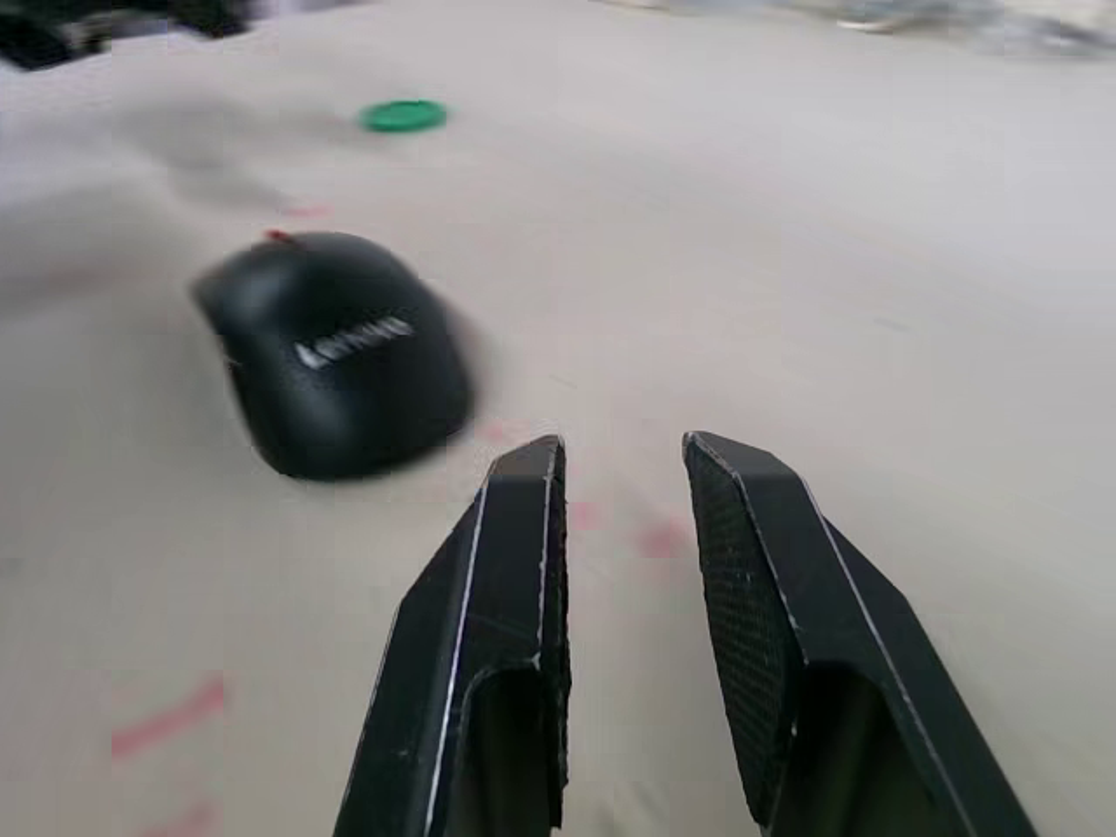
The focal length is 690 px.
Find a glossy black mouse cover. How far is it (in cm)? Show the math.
Pixel: (346, 367)
Edges: (235, 390), (441, 307)
Size in pixels = sqrt((441 - 235)**2 + (390 - 307)**2) = 222 px
Actual size ~ 5.9 cm
Distance from the camera = focal length * actual size / size in pixels = 690 * 5.9 / 222 = 18.3 cm
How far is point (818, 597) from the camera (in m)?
0.062
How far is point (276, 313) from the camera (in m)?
0.176
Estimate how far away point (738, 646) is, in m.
0.072
